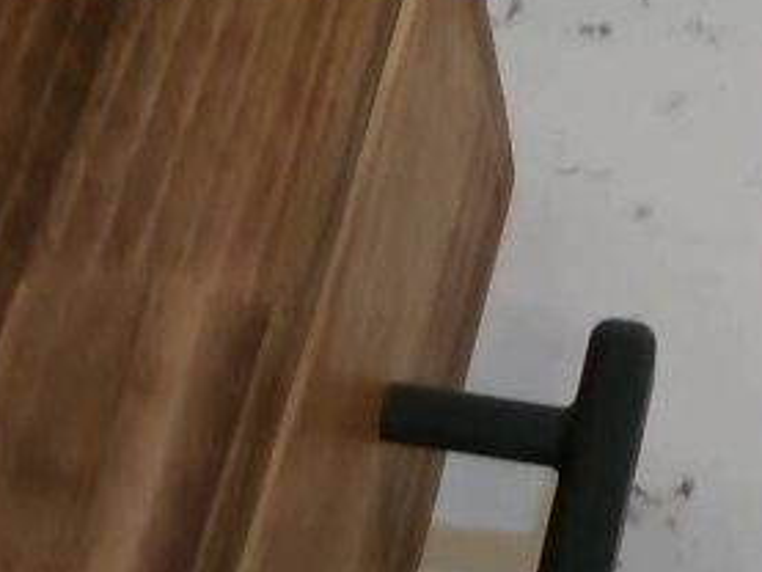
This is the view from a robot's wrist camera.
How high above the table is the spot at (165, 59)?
0.137 m
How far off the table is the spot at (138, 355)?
0.137 m
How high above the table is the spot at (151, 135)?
0.137 m
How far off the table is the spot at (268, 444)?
0.127 m
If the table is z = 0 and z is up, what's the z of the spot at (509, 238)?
0.000 m
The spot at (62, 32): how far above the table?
0.138 m
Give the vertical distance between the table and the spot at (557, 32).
0.000 m
